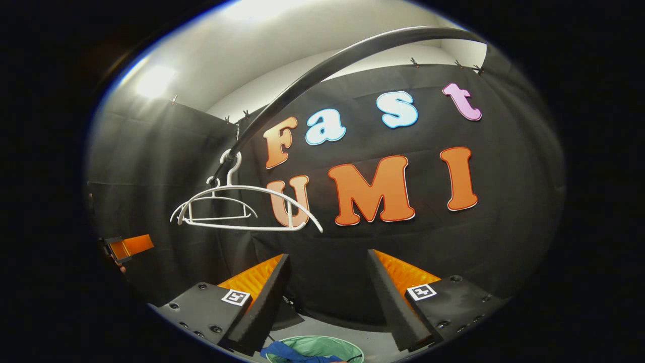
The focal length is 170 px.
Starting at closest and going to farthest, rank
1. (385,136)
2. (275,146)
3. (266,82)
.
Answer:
(385,136) → (275,146) → (266,82)

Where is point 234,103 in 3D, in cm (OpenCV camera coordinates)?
(-136.8, -141.5, 188.9)

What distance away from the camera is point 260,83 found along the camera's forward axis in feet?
5.520

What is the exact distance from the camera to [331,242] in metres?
0.865

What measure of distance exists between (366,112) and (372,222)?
68.9 cm

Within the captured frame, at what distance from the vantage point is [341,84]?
906 mm

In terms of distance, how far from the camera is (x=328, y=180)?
0.899m

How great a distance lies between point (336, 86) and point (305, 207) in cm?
95.1

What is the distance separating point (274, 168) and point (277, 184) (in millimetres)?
135

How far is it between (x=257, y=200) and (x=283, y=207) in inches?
10.07

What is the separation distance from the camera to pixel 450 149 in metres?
0.587

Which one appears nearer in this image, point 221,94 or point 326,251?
point 326,251

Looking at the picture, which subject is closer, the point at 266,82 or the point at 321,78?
the point at 321,78

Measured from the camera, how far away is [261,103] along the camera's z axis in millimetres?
1558

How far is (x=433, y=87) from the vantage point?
0.611 m

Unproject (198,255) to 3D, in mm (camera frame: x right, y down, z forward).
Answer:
(-851, 545, 749)

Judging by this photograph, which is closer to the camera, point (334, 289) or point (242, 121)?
point (334, 289)

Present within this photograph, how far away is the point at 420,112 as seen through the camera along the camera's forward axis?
66.5 cm

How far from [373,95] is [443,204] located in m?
0.789

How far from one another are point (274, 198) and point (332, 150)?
54.6 cm

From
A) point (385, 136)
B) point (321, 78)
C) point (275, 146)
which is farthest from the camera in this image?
point (275, 146)

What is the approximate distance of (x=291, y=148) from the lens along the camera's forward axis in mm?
1044

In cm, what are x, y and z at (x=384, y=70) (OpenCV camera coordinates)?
(41.0, -87.6, 76.0)
